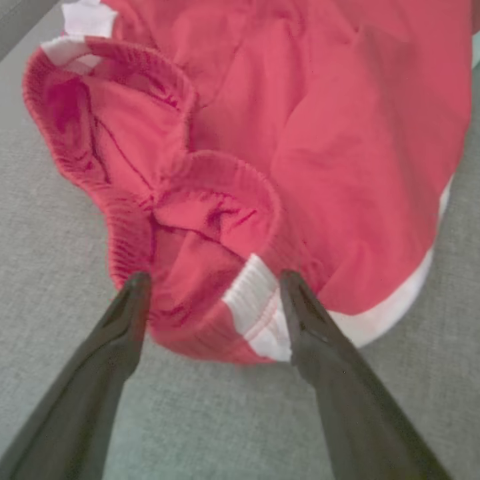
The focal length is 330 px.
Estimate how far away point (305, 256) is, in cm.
12.4
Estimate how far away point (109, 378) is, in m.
0.071
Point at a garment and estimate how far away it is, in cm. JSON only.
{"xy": [253, 124], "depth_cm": 16.3}
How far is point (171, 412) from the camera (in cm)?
12.5
